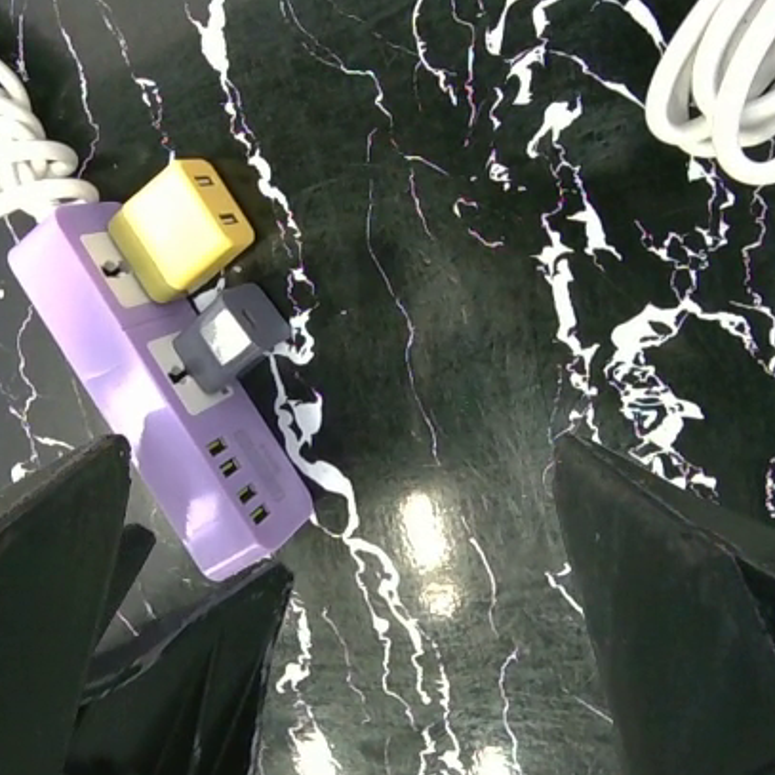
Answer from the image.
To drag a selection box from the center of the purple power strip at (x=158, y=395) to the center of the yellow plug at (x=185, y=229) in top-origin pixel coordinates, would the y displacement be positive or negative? negative
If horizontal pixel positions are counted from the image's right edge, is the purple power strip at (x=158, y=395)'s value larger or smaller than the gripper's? larger
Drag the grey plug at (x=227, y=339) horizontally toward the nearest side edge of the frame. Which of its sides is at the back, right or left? right
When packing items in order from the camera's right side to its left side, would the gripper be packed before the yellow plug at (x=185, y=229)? yes
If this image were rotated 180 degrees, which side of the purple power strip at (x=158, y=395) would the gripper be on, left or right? left
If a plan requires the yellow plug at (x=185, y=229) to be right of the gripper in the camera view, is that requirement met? no
